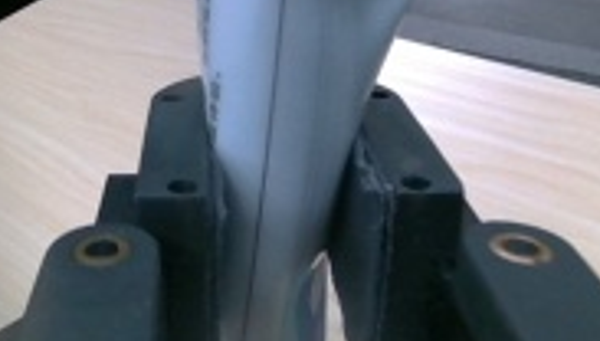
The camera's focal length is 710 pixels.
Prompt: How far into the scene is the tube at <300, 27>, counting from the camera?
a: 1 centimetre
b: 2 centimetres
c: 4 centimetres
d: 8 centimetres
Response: d: 8 centimetres

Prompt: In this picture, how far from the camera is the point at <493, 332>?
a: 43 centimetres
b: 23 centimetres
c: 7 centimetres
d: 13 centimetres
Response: c: 7 centimetres

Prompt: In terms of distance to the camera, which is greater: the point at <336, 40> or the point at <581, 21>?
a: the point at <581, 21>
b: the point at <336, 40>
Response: a: the point at <581, 21>

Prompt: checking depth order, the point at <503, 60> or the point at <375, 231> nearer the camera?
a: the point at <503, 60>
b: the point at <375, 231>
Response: b: the point at <375, 231>

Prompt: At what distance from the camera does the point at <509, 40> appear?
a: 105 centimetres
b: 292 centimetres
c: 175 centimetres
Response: c: 175 centimetres

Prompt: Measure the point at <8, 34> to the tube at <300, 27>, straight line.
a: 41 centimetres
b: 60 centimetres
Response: b: 60 centimetres

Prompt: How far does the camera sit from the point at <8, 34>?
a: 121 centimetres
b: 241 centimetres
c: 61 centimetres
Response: c: 61 centimetres

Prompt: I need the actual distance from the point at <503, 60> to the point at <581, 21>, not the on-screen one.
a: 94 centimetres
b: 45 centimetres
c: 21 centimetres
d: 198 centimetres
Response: c: 21 centimetres

